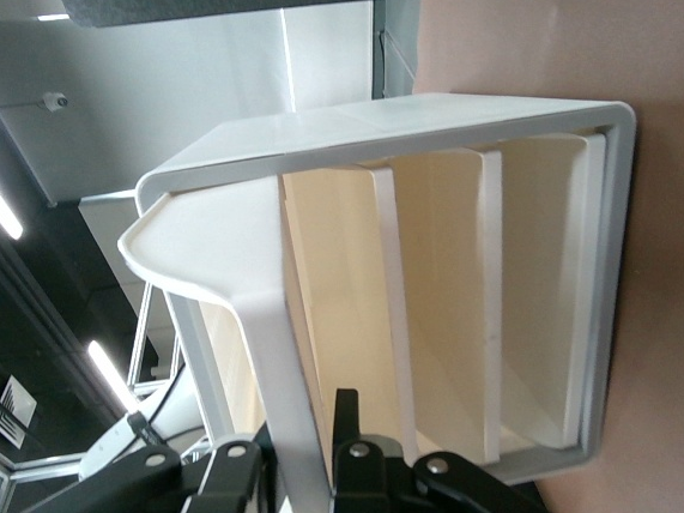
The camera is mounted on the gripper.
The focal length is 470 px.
distance from the drawer at x=260, y=313 to the surface at x=110, y=493 is roughly 50 mm
distance from the surface at x=530, y=436 to the surface at x=527, y=161 is roughly 231 mm
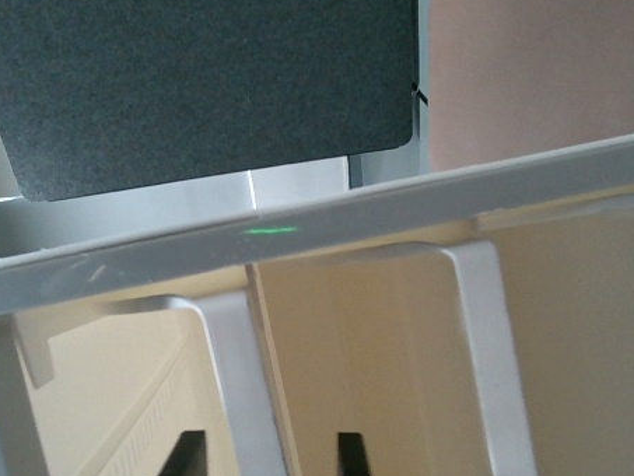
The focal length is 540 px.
distance from the white upright handle rib at x=258, y=454 to the surface at x=510, y=55 is roughly 387 mm
distance from the surface at x=199, y=252 to the surface at x=270, y=303 is roughly 40 mm
